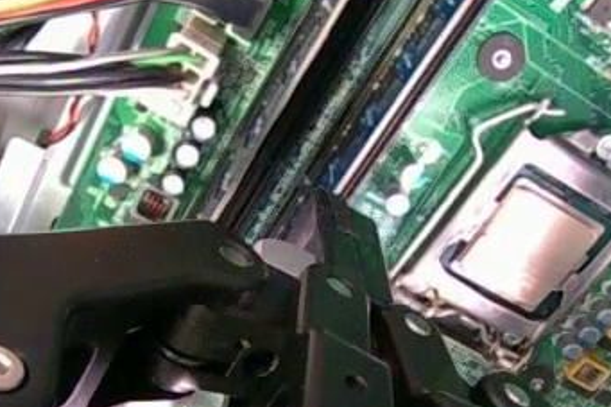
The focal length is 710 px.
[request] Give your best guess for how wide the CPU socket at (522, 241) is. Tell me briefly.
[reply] About 2.4in across.
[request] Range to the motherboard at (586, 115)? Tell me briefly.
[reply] That's 7.3in.
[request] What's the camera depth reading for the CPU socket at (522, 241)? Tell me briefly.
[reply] Close to 7.8in.
